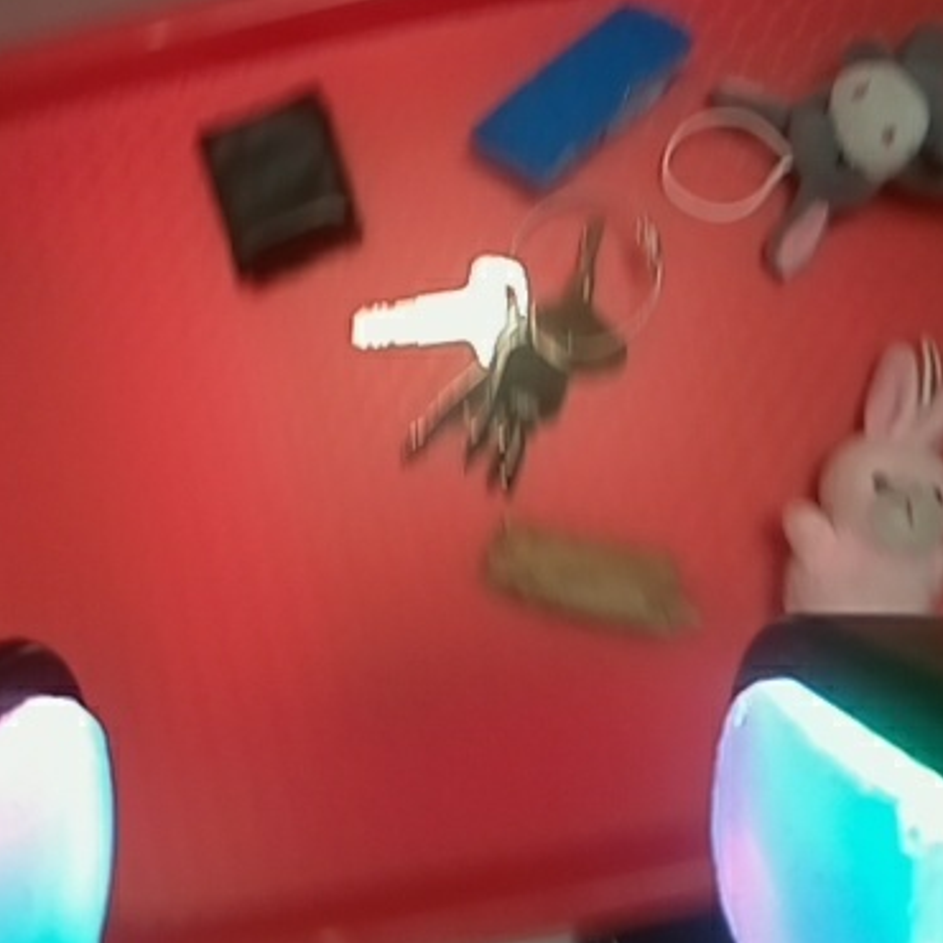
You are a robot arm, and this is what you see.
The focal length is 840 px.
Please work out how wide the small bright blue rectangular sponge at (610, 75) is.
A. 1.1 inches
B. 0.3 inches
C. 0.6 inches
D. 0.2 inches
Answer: A.
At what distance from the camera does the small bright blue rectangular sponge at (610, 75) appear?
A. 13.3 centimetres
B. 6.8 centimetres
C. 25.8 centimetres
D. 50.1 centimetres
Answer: C.
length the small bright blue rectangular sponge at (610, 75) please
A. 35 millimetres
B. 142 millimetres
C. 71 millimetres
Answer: C.
